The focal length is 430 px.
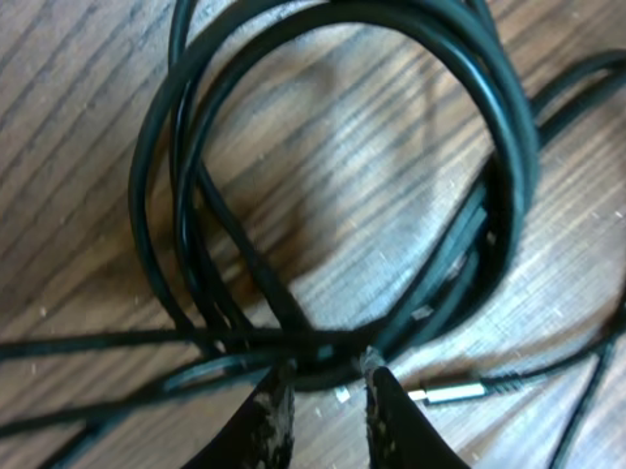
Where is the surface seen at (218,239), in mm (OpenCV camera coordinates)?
(-28, 1, 130)

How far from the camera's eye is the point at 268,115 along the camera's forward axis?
122 mm

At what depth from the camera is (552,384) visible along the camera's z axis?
16.5 centimetres

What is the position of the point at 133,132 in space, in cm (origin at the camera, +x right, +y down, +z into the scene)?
(-4.9, -2.8, 11.8)

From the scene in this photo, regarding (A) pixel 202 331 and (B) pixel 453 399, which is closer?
(A) pixel 202 331

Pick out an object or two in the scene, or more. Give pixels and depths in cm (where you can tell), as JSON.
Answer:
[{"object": "coiled cables", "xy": [369, 13]}, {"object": "silver plug", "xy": [449, 390], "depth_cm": 15.7}]

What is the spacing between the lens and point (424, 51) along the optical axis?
0.123m

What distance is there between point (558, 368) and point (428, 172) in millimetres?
100

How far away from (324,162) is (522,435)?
142 millimetres

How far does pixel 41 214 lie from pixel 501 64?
0.408ft

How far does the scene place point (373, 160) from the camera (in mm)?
130

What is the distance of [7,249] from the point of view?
0.401 feet

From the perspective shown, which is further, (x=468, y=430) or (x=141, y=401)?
(x=468, y=430)

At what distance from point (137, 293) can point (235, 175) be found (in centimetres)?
4.7

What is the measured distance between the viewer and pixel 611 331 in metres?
0.162

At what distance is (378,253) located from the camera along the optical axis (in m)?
0.138

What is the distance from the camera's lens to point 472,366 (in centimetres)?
15.7

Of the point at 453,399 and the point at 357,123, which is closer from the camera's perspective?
the point at 357,123
